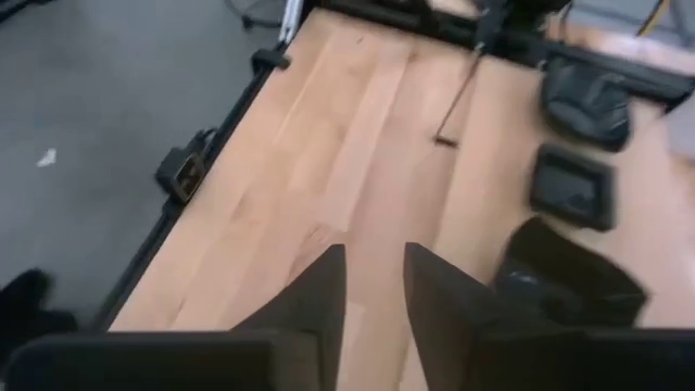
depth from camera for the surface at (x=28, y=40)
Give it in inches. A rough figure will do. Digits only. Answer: 66
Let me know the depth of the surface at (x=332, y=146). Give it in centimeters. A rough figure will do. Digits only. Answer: 49
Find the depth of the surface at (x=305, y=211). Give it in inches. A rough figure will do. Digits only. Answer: 17
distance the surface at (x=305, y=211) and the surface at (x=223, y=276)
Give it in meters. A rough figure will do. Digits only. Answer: 0.12
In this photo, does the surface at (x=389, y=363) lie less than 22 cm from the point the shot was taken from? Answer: no
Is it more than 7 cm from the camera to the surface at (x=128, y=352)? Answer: no
